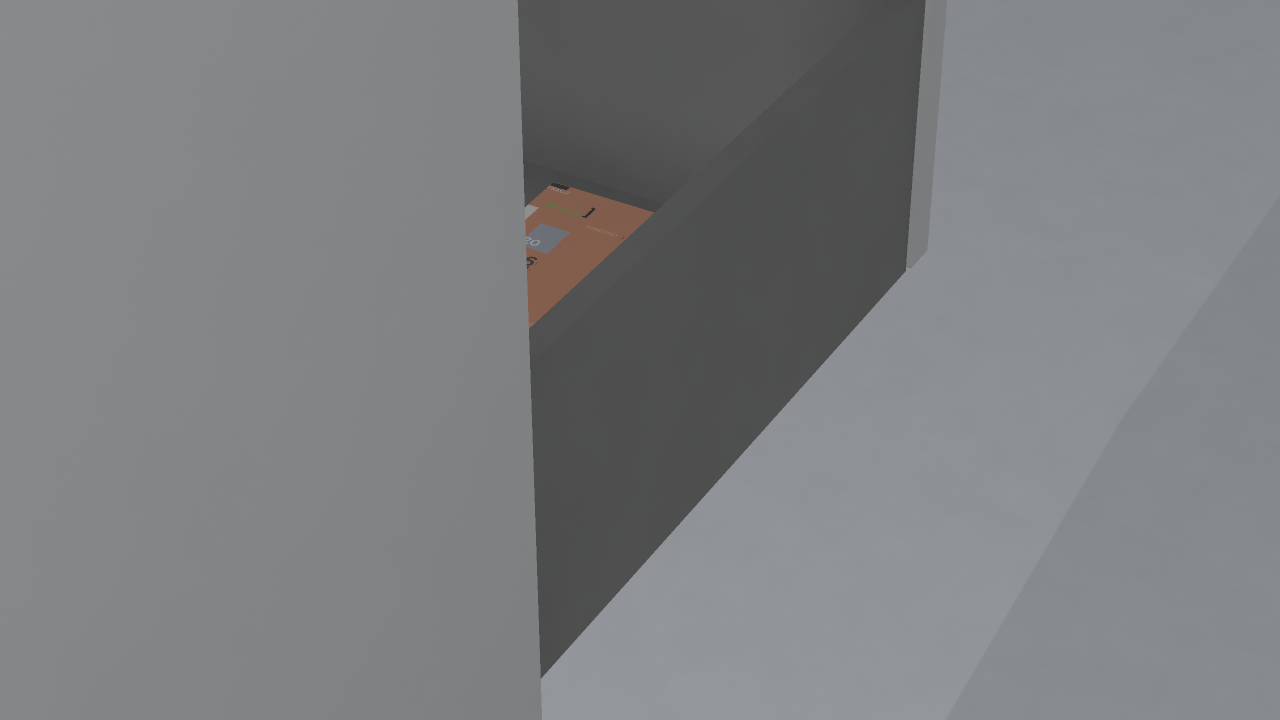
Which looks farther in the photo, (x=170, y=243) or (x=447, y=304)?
(x=447, y=304)

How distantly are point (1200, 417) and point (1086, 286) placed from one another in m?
0.271

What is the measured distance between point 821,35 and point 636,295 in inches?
6.62

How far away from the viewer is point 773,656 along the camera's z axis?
2397 millimetres

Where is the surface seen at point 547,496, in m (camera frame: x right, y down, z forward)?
(-0.023, 0.034, 0.619)

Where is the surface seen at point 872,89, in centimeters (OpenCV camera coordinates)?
(6.9, -8.0, 73.0)

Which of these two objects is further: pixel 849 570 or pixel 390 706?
pixel 849 570

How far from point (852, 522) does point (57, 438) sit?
217.8cm

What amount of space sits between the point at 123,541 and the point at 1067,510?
2209 mm

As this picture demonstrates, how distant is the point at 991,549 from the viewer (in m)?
2.527

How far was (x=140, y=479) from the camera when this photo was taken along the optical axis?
1.436ft

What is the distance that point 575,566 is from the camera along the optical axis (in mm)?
646

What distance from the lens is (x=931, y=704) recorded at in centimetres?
234.3

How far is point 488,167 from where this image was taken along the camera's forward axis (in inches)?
20.23

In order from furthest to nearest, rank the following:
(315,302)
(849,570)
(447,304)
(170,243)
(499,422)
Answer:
(849,570) > (499,422) > (447,304) > (315,302) > (170,243)

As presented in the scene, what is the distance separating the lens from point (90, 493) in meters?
0.426

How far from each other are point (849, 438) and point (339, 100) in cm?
224.3

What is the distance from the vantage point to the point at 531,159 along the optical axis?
853mm

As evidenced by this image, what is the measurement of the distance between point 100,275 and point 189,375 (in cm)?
3.7

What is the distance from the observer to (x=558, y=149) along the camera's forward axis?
2.771 ft

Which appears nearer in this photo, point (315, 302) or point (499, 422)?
point (315, 302)

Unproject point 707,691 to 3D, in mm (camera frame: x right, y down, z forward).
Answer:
(64, 317, 2358)

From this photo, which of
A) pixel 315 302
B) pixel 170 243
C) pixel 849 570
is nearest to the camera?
pixel 170 243
